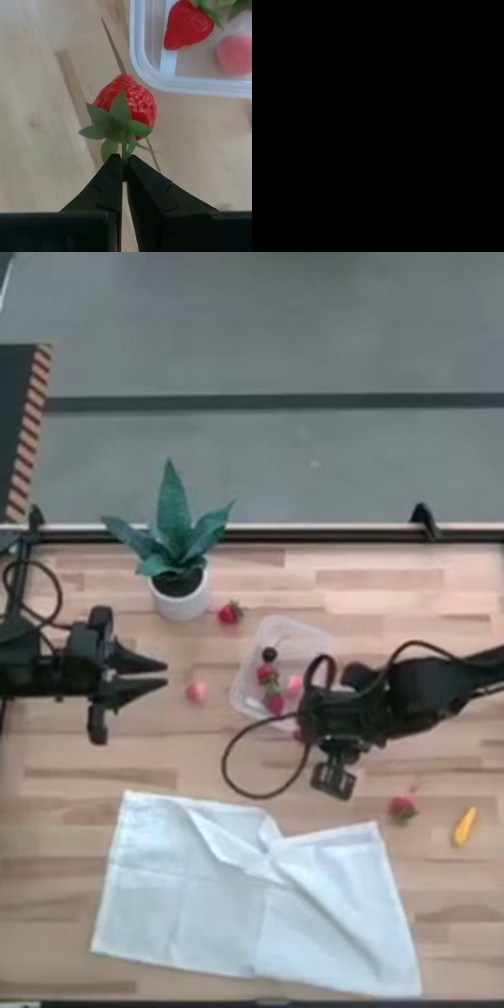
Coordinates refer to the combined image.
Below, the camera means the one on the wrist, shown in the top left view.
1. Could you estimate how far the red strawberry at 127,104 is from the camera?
11 cm.
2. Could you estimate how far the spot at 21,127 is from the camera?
17 cm.
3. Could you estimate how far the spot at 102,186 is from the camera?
7 cm.
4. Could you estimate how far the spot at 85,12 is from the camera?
18 cm.
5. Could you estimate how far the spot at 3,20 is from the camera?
17 cm.
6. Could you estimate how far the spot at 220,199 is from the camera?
18 cm.
